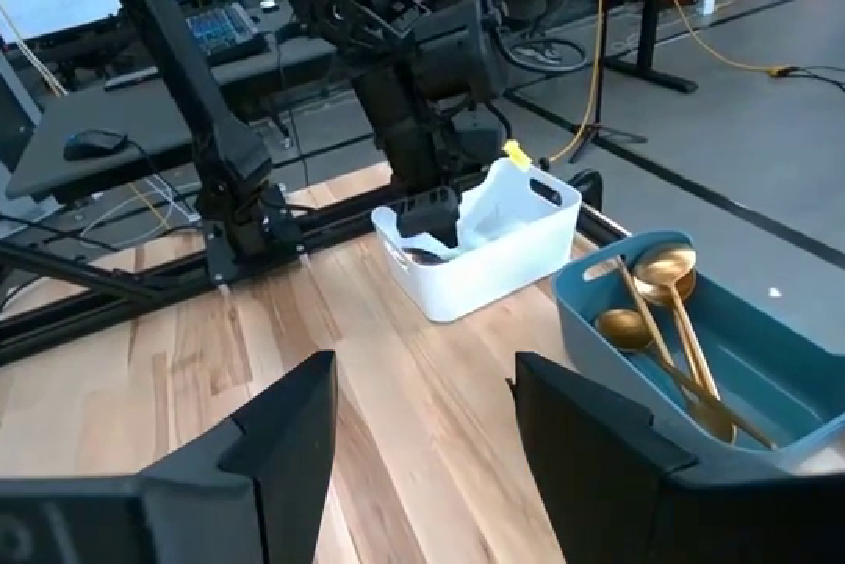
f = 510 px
1. Please say distance from gripper finger tip until the teal bin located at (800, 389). [centimetres] Format: JSON
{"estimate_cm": 41.1}
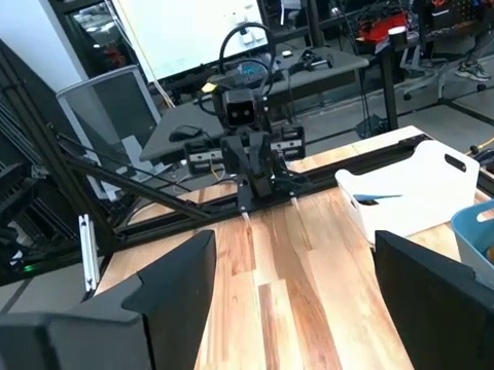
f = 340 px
2. Please say distance from gripper finger tip until the teal bin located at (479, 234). [centimetres] Format: JSON
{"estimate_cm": 42.3}
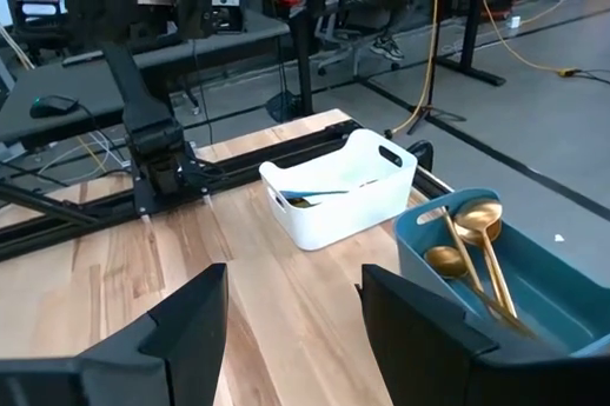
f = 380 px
3. Please say distance from gripper finger tip until the teal bin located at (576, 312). [centimetres] Format: JSON
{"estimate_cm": 41.5}
